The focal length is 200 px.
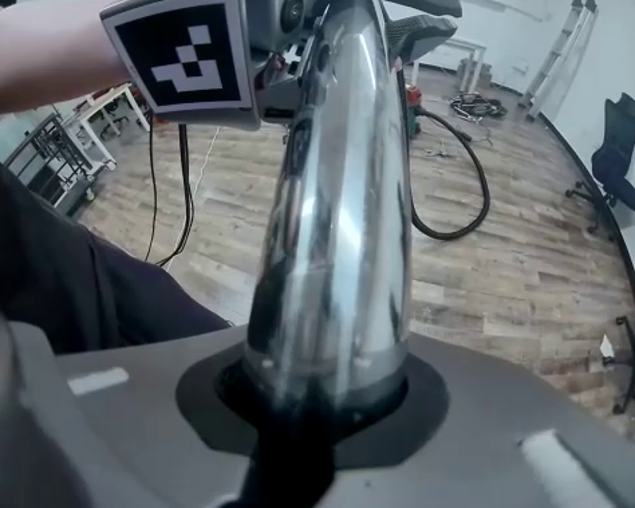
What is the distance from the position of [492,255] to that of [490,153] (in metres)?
1.094

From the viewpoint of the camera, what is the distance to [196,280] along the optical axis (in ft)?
3.373

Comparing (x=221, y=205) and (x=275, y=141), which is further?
(x=275, y=141)

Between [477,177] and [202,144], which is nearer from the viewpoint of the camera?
[477,177]

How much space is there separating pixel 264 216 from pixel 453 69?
4152 millimetres

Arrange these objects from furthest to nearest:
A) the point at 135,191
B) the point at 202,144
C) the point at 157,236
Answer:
the point at 202,144, the point at 135,191, the point at 157,236

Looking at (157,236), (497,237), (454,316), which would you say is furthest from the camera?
(157,236)

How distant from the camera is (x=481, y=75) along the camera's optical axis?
1.962 meters

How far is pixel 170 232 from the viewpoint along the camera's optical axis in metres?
1.192

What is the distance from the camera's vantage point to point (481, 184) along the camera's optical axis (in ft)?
3.836

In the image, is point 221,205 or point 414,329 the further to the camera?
point 221,205

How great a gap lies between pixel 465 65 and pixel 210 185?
13.407ft

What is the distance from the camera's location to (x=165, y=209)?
129.3cm

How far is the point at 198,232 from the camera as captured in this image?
3.858 feet

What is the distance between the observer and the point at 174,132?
6.179 feet

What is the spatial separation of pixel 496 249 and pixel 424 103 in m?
1.857

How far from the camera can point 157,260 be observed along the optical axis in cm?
110.1

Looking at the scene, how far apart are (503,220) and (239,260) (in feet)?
5.348

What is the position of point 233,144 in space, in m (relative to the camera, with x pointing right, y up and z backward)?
(-0.771, 0.976, -1.595)

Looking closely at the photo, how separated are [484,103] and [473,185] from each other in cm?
146.3

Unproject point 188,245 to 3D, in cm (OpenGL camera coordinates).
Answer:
(-79.3, 2.9, -113.4)

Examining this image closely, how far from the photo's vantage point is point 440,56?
2165mm

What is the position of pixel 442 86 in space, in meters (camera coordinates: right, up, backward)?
(1.816, 2.308, -2.010)
